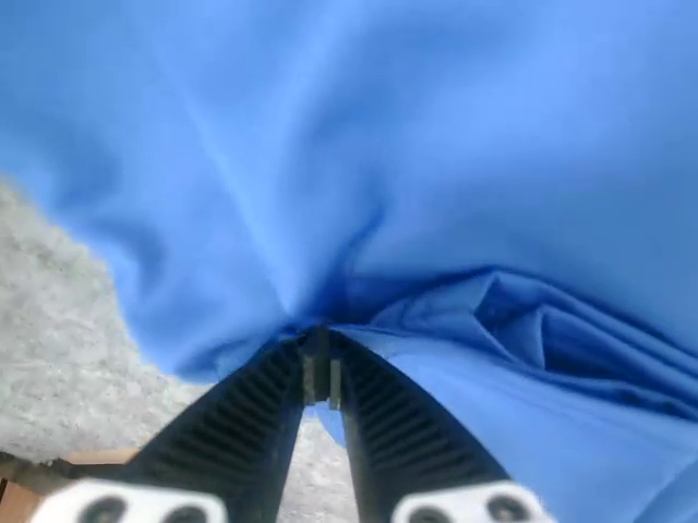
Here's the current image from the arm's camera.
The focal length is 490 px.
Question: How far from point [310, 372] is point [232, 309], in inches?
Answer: 0.9 in

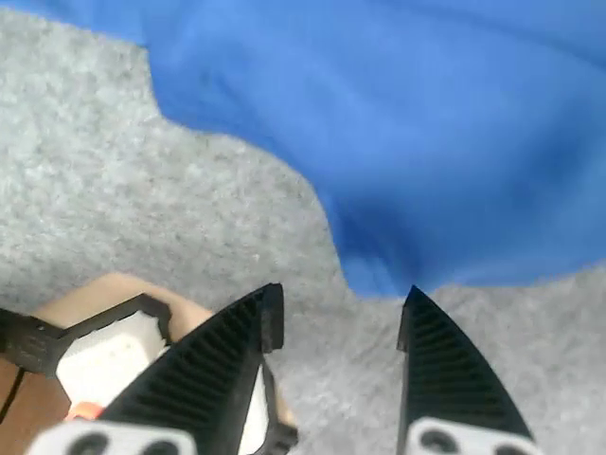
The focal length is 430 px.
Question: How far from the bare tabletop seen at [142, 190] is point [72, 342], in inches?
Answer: 4.0 in

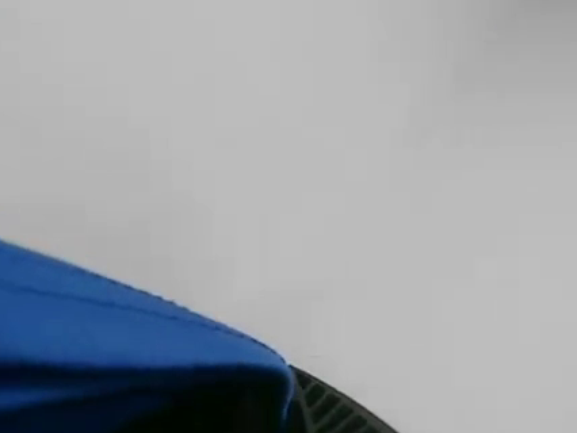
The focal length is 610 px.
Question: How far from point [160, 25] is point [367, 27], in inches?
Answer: 6.3 in

